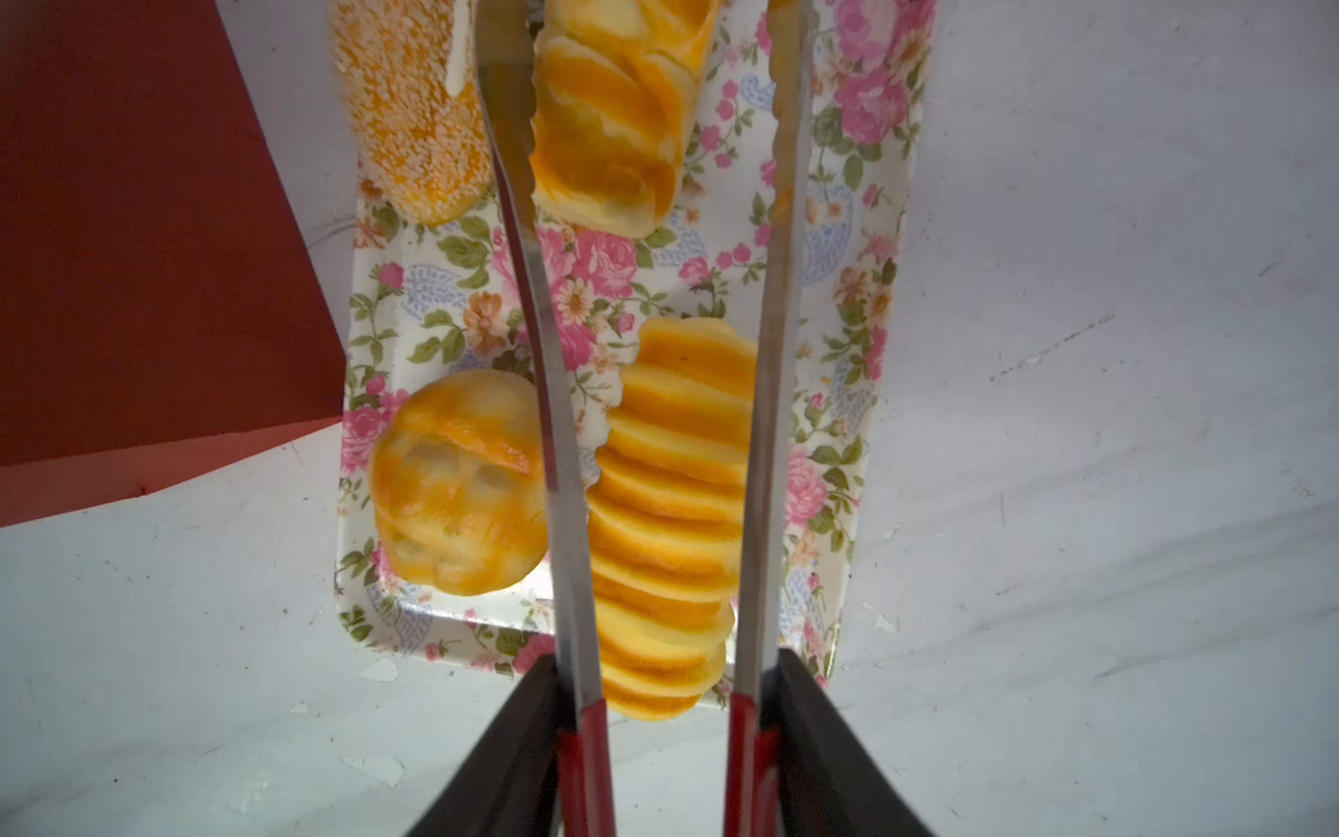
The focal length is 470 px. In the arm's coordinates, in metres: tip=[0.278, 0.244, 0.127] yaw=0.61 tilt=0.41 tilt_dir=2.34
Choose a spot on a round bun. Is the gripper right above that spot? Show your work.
Round bun: pixel (455, 485)
Spot straight below the gripper: (678, 552)
Gap right in the image ~ -0.076 m
Gap up in the image ~ 0.022 m
Image right, in the arm's axes = (cos(yaw), sin(yaw)) = (cos(0.61), sin(0.61)) = (0.820, 0.573)
Image up, in the arm's axes = (-sin(yaw), cos(yaw)) = (-0.573, 0.820)
Move = gap right * image right + gap up * image up = -0.076 * (0.820, 0.573) + 0.022 * (-0.573, 0.820) = (-0.075, -0.026) m
New position = tip + move = (0.278, 0.244) + (-0.075, -0.026) = (0.203, 0.218) m
Distance to move = sqrt((-0.075)**2 + (-0.026)**2) = 0.079 m
Lined up (within 0.02 m)? 0.079 >= 0.02, so no
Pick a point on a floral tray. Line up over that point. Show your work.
Floral tray: pixel (853, 289)
Spot straight below the gripper: (678, 552)
Gap right in the image ~ 0.071 m
Gap up in the image ~ 0.092 m
Image right, in the arm's axes = (cos(yaw), sin(yaw)) = (cos(0.61), sin(0.61)) = (0.820, 0.573)
Image up, in the arm's axes = (-sin(yaw), cos(yaw)) = (-0.573, 0.820)
Move = gap right * image right + gap up * image up = 0.071 * (0.820, 0.573) + 0.092 * (-0.573, 0.820) = (0.006, 0.116) m
New position = tip + move = (0.278, 0.244) + (0.006, 0.116) = (0.284, 0.360) m
Distance to move = sqrt(0.006**2 + 0.116**2) = 0.116 m
Lined up to begin with (within 0.02 m)? 0.116 >= 0.02, so no
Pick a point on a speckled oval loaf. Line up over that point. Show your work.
Speckled oval loaf: pixel (407, 108)
Spot straight below the gripper: (678, 552)
Gap right in the image ~ -0.088 m
Gap up in the image ~ 0.139 m
Image right, in the arm's axes = (cos(yaw), sin(yaw)) = (cos(0.61), sin(0.61)) = (0.820, 0.573)
Image up, in the arm's axes = (-sin(yaw), cos(yaw)) = (-0.573, 0.820)
Move = gap right * image right + gap up * image up = -0.088 * (0.820, 0.573) + 0.139 * (-0.573, 0.820) = (-0.152, 0.064) m
New position = tip + move = (0.278, 0.244) + (-0.152, 0.064) = (0.126, 0.308) m
Distance to move = sqrt((-0.152)**2 + 0.064**2) = 0.165 m
Lined up to begin with (within 0.02 m)? 0.165 >= 0.02, so no
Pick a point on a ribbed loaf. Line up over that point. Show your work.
Ribbed loaf: pixel (673, 506)
Spot straight below the gripper: (678, 552)
Gap right in the image ~ -0.002 m
Gap up in the image ~ 0.015 m
Image right, in the arm's axes = (cos(yaw), sin(yaw)) = (cos(0.61), sin(0.61)) = (0.820, 0.573)
Image up, in the arm's axes = (-sin(yaw), cos(yaw)) = (-0.573, 0.820)
Move = gap right * image right + gap up * image up = -0.002 * (0.820, 0.573) + 0.015 * (-0.573, 0.820) = (-0.010, 0.011) m
New position = tip + move = (0.278, 0.244) + (-0.010, 0.011) = (0.268, 0.255) m
Distance to move = sqrt((-0.010)**2 + 0.011**2) = 0.015 m
Lined up to begin with (within 0.02 m)? 0.015 < 0.02, so yes
